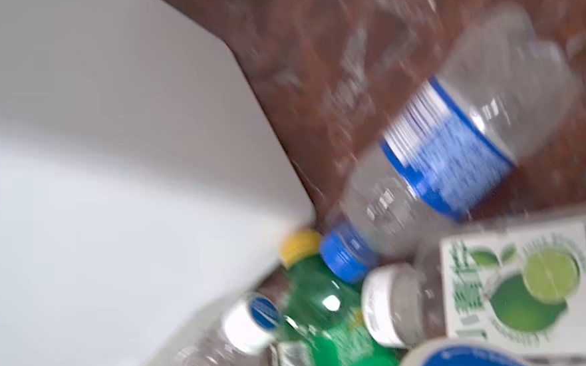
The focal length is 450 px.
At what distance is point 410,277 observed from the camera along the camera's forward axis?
8.48 inches

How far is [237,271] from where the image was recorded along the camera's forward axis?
1.009ft

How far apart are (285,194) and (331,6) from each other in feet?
0.465

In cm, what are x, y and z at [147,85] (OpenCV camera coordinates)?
(-7.6, -4.8, 27.4)

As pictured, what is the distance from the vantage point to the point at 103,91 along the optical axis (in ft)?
0.793

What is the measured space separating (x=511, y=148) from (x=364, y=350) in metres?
0.124

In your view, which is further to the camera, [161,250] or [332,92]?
[332,92]

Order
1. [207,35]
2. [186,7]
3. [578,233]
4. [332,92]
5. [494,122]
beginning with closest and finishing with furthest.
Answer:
1. [578,233]
2. [494,122]
3. [332,92]
4. [207,35]
5. [186,7]

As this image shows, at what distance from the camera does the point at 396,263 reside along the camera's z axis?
0.235 meters

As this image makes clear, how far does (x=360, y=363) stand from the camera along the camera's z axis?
23.1 cm

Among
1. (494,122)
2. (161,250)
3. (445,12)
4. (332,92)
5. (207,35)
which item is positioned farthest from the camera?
(207,35)

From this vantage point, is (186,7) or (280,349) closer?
(280,349)

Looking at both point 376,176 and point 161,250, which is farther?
point 161,250

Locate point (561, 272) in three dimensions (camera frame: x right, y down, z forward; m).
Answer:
(0.112, 0.035, 0.168)

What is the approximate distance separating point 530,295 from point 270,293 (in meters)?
0.194

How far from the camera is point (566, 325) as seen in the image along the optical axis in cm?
16.1

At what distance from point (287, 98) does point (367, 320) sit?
0.189 meters

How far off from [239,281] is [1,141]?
0.167m

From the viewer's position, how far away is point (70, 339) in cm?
26.8

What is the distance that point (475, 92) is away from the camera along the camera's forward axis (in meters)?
0.198

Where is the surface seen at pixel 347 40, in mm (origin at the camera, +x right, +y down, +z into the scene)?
(42, -93, 331)

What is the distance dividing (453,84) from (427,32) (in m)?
0.094

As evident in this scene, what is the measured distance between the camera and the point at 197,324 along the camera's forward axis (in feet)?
0.993
